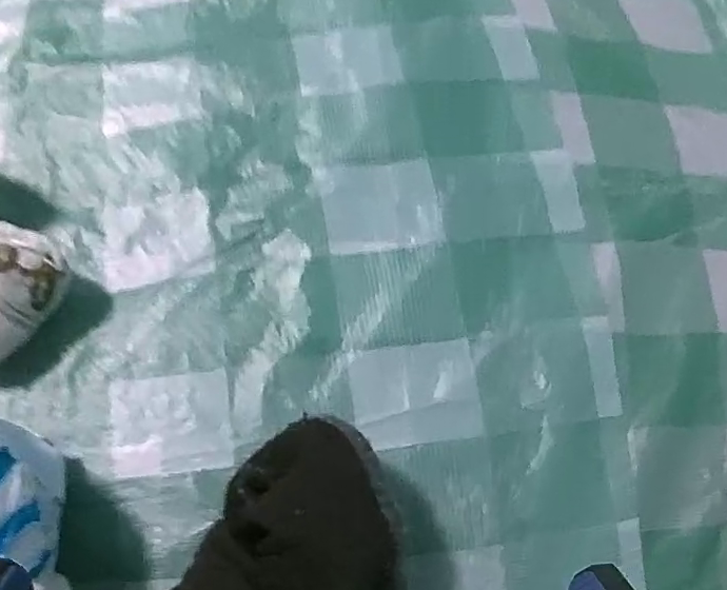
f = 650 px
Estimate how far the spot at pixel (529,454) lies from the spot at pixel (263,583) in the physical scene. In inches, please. 3.3in
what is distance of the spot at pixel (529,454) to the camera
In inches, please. 6.9in
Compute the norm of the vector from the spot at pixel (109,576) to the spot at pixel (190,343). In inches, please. 2.8in
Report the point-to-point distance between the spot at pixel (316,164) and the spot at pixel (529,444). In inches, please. 4.2in
